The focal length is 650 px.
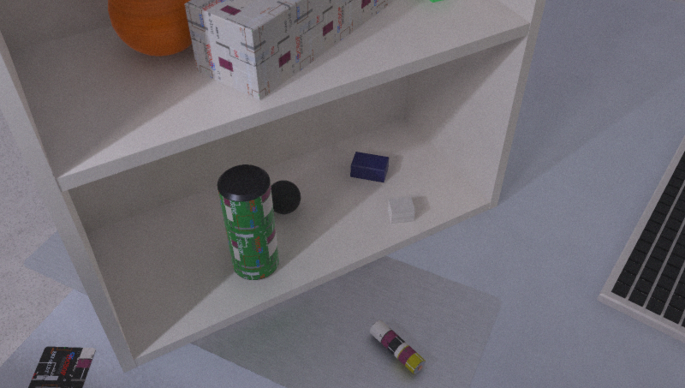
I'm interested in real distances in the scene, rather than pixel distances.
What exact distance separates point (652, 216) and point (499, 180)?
194mm

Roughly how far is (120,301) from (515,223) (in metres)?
0.475

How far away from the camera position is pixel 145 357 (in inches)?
26.39

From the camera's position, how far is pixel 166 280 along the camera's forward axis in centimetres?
73.4

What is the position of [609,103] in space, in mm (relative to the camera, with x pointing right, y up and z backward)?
(405, 138, -987)

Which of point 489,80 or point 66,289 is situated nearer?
point 489,80

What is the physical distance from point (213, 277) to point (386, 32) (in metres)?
0.331

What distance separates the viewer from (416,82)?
2.879 ft

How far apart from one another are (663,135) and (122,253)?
0.753m

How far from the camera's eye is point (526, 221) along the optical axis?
0.815 meters

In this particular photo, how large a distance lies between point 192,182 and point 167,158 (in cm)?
5.6

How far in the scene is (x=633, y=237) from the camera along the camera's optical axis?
2.549 feet

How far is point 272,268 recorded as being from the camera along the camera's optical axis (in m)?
0.731

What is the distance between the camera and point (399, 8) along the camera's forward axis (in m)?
0.660

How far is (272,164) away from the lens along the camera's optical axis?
86.8cm

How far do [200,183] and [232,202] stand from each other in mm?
196

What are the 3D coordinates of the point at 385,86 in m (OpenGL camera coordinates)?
(0.058, 0.145, -0.881)

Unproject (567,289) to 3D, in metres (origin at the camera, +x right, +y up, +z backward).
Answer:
(0.256, -0.109, -0.740)

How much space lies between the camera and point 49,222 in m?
1.691
